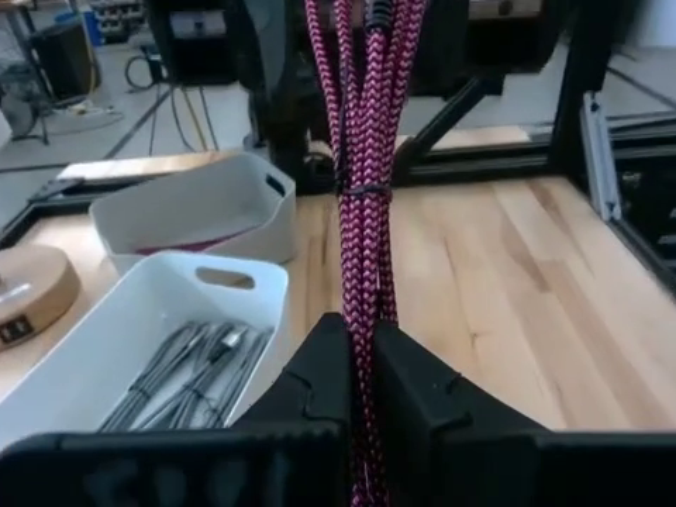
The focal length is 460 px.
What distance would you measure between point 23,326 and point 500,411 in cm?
48.8

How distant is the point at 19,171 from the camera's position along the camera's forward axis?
9.563 feet

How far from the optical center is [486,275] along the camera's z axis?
18.07 inches

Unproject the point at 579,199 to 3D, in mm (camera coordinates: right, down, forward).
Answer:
(289, -65, 555)

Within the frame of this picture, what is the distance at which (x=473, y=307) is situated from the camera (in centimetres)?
42.3

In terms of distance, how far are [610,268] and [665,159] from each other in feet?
0.776

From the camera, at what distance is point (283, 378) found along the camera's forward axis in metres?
0.074

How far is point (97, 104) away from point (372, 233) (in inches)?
174.45

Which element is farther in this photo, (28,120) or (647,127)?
(28,120)

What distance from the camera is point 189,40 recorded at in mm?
220

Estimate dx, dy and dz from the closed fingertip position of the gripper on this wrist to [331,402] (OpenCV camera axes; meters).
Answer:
(-0.007, 0.001, -0.044)

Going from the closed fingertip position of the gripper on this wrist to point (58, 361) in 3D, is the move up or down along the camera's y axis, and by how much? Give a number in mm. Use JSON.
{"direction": "down", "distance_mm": 55}

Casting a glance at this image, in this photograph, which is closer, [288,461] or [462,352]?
[288,461]

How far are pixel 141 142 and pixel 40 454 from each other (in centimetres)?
342.3

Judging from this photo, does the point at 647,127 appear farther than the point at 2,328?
Yes

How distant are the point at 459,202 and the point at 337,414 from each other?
0.537 m

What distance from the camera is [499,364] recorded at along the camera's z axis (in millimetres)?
368

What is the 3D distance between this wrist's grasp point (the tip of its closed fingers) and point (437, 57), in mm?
141

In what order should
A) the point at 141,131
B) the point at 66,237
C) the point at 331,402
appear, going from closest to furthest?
the point at 331,402 → the point at 66,237 → the point at 141,131

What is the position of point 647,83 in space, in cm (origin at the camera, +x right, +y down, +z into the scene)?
(200.1, -110.0, 300.9)

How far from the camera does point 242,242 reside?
446mm

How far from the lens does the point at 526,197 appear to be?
56.7 centimetres

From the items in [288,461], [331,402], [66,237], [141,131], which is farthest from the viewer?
[141,131]

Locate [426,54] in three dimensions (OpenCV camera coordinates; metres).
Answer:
(0.037, -0.084, 0.194)

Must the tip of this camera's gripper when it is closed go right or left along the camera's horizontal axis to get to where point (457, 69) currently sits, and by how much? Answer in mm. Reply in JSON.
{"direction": "right", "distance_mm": 46}

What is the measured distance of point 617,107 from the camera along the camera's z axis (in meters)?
2.747

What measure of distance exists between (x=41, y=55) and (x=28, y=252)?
4.065m
